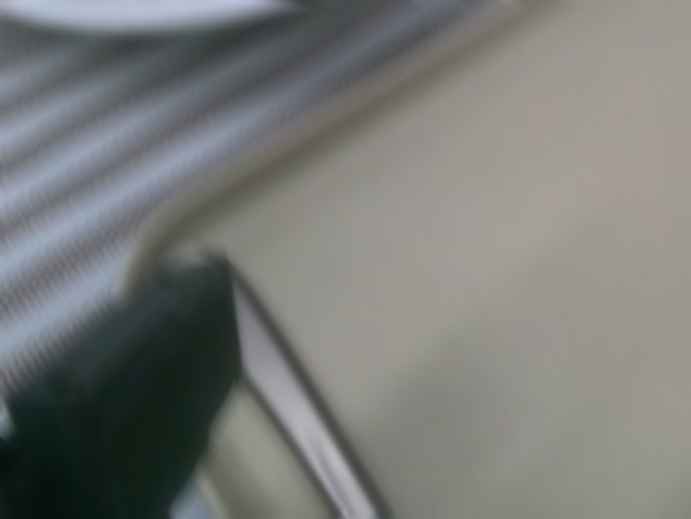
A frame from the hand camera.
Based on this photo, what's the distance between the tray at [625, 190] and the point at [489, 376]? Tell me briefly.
roughly 7.0 centimeters
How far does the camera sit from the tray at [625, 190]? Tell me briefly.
16.7 centimeters or so.
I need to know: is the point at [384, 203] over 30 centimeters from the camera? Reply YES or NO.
NO
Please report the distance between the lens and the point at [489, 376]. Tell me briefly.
Looks like 15.0 centimeters.
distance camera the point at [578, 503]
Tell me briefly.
Looks like 13.5 centimeters.
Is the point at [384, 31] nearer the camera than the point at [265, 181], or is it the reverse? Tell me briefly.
The point at [265, 181] is closer.
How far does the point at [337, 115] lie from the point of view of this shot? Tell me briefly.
Maybe 17.9 centimeters.
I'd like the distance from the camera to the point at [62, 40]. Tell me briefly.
I'd estimate 22.7 centimeters.
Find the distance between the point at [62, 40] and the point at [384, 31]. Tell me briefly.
Best guess: 11.3 centimeters.
